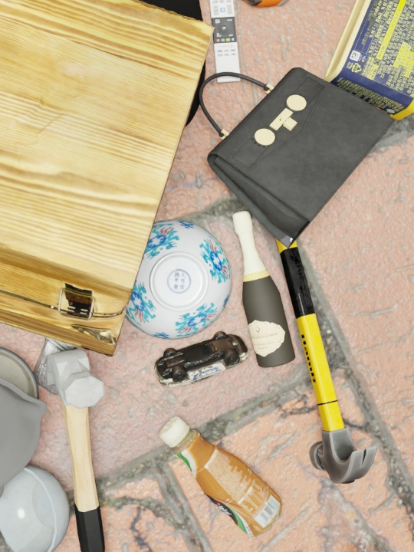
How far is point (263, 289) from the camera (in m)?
0.807
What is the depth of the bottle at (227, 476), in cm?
82.5
